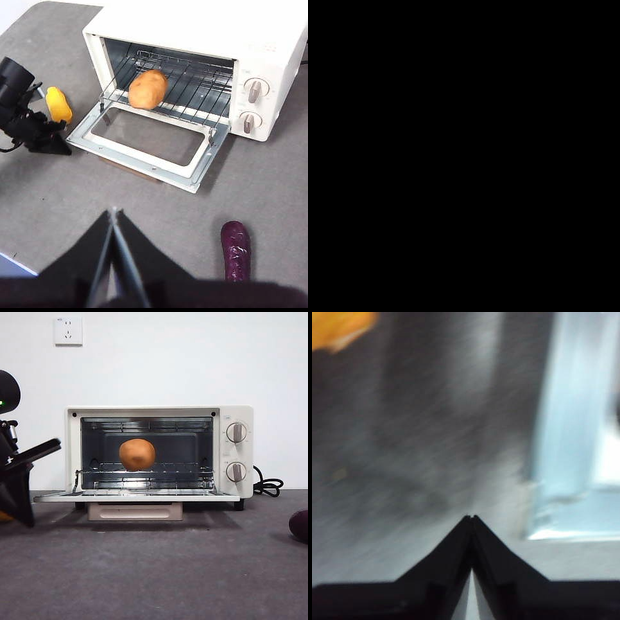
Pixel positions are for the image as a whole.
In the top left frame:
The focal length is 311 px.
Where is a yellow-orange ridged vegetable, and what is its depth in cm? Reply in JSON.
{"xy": [58, 105], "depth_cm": 73.2}
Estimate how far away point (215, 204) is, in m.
0.553
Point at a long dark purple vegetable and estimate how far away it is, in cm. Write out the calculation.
Pixel: (236, 258)
Opposite edges: (223, 252), (250, 250)
Size in the image = sqrt((250 - 223)^2 + (252 - 250)^2) = 27 px
Actual size: about 4.0 cm
Distance from the camera = focal length * actual size / size in the image = 311 * 4.0 / 27 = 46.1 cm
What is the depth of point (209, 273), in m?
0.491
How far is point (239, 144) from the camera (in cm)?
61.4
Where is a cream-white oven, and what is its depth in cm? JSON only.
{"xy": [214, 19], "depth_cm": 53.1}
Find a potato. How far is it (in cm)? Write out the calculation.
Pixel: (148, 88)
Opposite edges: (128, 89), (167, 89)
Size in the image = 167 - 128 = 39 px
Actual size: about 7.5 cm
Distance from the camera = focal length * actual size / size in the image = 311 * 7.5 / 39 = 59.8 cm
